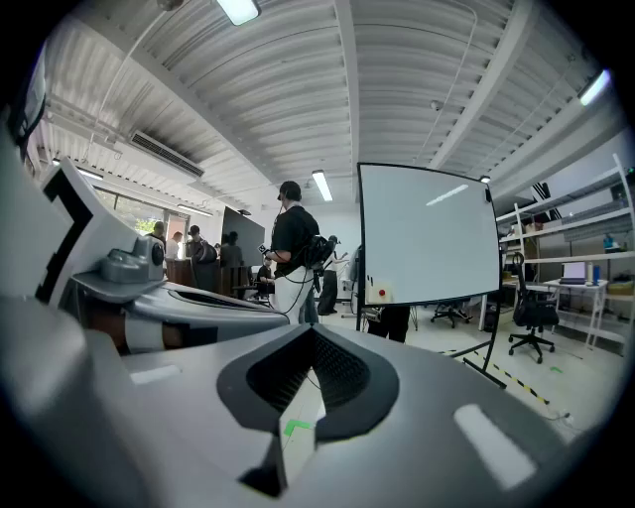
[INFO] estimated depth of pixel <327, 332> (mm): 90
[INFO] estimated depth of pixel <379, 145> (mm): 2027
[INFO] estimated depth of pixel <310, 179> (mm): 2742
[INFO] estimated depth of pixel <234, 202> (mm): 3906
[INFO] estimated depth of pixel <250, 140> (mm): 1885
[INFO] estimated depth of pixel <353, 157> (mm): 2178
